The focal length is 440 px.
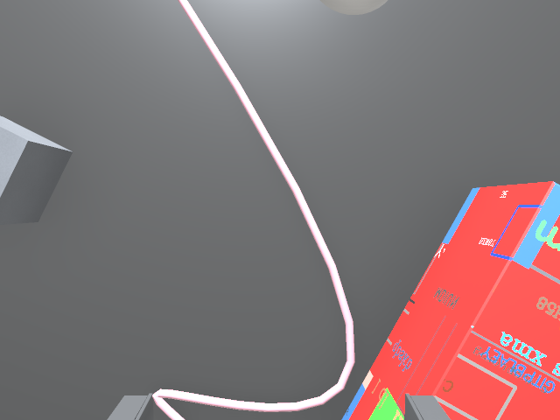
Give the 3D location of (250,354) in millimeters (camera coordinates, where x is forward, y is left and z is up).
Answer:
(249, 16, -81)

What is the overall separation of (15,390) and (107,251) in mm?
94

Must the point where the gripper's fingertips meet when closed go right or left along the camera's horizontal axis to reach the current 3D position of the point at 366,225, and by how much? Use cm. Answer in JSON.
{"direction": "right", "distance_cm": 4.8}

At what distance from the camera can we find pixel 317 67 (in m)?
0.247

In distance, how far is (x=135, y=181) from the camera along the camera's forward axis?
0.815ft

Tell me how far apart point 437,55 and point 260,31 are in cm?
10.0

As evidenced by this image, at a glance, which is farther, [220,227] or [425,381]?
[220,227]

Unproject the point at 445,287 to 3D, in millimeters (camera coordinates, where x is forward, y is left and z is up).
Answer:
(213, -80, -37)

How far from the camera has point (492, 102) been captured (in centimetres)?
24.7

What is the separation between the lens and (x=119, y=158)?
0.248 m

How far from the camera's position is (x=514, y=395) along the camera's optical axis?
0.572ft

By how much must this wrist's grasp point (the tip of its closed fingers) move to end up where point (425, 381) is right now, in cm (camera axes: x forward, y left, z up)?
(5.1, -6.1, -1.2)

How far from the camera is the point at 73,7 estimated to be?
0.812 feet

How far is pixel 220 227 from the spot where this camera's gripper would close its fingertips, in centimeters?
13.0

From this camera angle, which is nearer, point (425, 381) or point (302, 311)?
point (425, 381)

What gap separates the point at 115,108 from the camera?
0.248 metres

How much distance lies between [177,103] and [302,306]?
13.3 cm

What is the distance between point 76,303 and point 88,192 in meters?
0.063

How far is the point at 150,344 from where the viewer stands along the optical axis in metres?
0.250

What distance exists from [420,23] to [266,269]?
0.530ft

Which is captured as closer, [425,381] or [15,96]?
[425,381]

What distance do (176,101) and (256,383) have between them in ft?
0.540

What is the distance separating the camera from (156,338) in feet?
0.819

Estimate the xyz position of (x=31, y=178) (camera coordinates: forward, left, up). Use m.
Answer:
(0.221, 0.124, 0.016)
